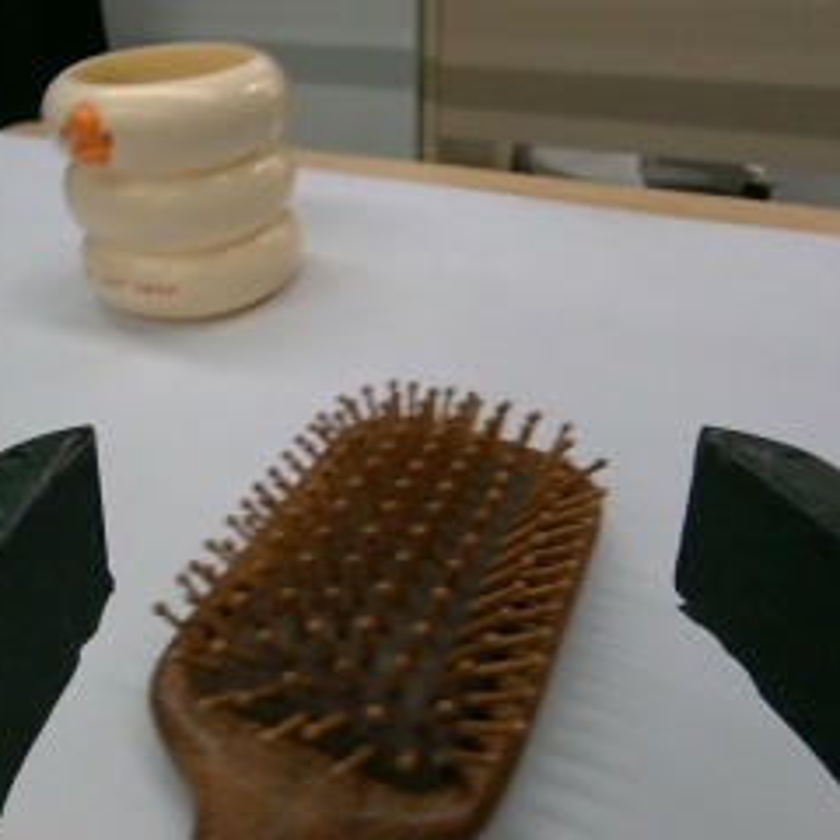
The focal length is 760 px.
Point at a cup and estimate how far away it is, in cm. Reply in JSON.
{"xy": [169, 113], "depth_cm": 28.3}
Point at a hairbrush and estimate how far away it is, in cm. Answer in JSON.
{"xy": [348, 680], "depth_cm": 15.6}
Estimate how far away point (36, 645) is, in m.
0.08
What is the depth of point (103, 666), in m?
0.20
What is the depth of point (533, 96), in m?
1.41
